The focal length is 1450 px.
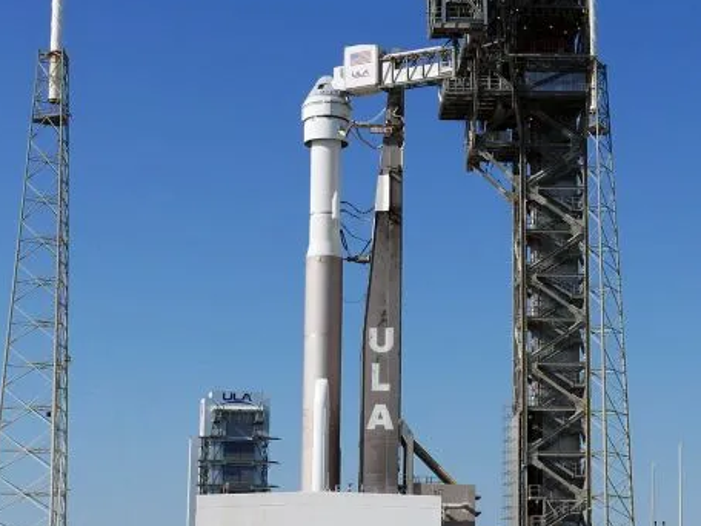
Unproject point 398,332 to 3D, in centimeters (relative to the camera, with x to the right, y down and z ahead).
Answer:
(259, 374, 7723)

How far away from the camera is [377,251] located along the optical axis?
78.1m

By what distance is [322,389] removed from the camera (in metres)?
74.5

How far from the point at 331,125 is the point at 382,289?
9453mm

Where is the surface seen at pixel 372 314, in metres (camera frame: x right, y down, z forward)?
(1.19, 2.75, 77.33)

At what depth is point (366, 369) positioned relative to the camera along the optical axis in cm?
7661

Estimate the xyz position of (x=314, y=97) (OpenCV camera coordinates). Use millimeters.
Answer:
(-1980, -9117, 80291)

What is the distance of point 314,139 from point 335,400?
1441 centimetres

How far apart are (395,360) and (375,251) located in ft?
20.0

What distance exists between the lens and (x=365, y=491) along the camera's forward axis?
76185 mm

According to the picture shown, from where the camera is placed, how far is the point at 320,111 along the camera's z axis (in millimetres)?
79379

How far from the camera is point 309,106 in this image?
8005cm

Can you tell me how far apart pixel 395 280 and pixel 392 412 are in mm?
7139

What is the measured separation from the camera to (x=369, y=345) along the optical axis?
77.0m

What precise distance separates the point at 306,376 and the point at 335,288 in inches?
193

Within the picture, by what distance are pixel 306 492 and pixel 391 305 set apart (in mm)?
12709

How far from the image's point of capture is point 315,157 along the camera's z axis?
78.7m

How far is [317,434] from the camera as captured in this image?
74.4 meters
